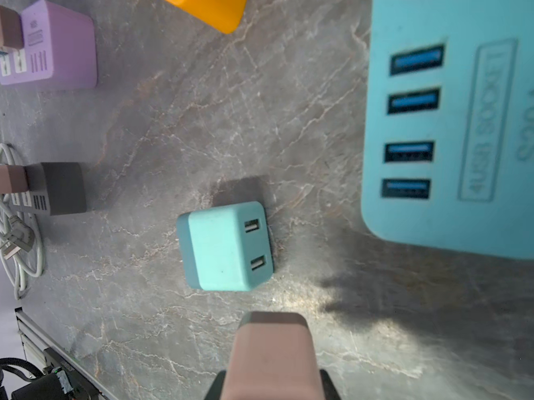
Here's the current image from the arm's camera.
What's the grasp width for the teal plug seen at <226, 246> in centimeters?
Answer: about 4.9 cm
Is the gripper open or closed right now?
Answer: I can't tell for sure, since only one pinkish-brown tip is clearly visible at the bottom edge.
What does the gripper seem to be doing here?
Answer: Possibly reaching for a small plug adapter
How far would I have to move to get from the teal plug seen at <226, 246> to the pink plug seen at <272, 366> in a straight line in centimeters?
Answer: about 6.7 cm
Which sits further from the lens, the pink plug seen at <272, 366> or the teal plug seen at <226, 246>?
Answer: the teal plug
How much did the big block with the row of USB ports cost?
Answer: Can't tell from the photo
